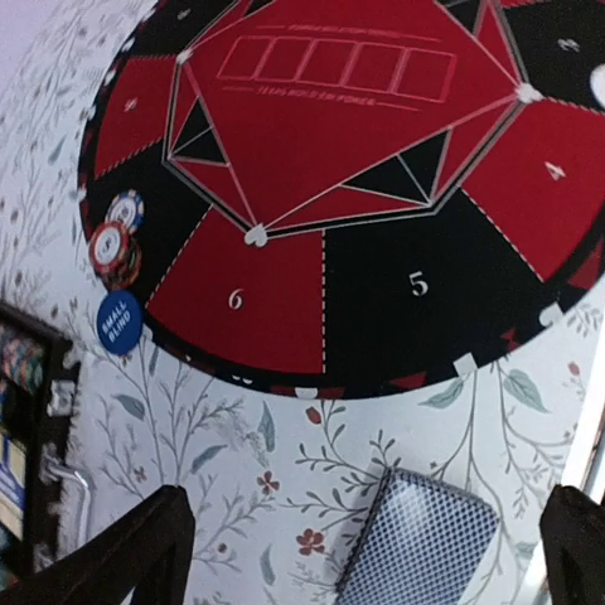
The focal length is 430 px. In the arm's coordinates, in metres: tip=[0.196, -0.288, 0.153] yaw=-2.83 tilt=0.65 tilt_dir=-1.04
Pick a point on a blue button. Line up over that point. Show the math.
Blue button: pixel (121, 311)
Spot straight below the gripper: (410, 433)
Gap right in the image ≈ -0.205 m
Gap up in the image ≈ 0.074 m
Image right, in the arm's axes = (cos(yaw), sin(yaw)) = (cos(-2.83), sin(-2.83)) = (-0.952, -0.307)
Image up, in the arm's axes = (-sin(yaw), cos(yaw)) = (0.307, -0.952)
Move = gap right * image right + gap up * image up = -0.205 * (-0.952, -0.307) + 0.074 * (0.307, -0.952) = (0.218, -0.008) m
Target = tip + move = (0.196, -0.288) + (0.218, -0.008) = (0.414, -0.296) m
Distance to move = sqrt(0.218^2 + (-0.008)^2) = 0.218 m
Already lined up (within 0.02 m)? 0.218 >= 0.02, so no
